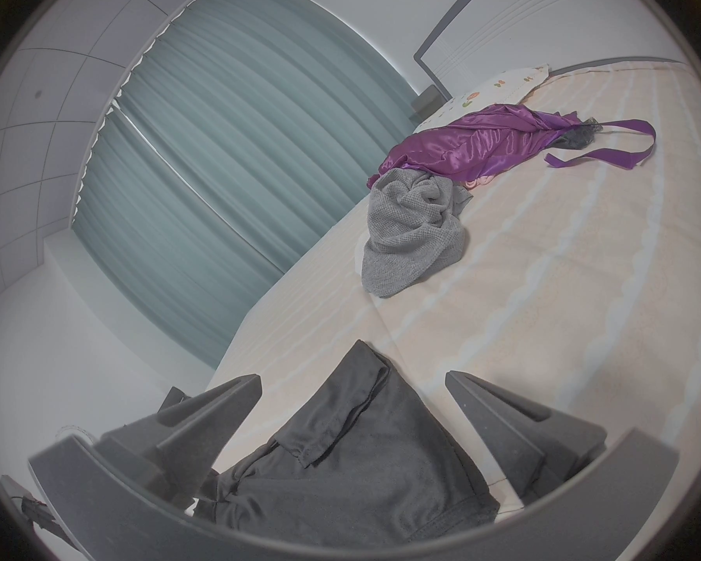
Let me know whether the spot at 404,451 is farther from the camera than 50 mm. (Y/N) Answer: Y
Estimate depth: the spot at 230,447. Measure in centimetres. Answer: Approximately 27.8 cm
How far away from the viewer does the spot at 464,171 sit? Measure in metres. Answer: Approximately 0.290 m
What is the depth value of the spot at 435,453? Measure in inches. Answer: Approximately 4.0 in
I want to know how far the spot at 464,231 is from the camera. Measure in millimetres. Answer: Approximately 249 mm
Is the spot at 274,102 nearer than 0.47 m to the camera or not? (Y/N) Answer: N
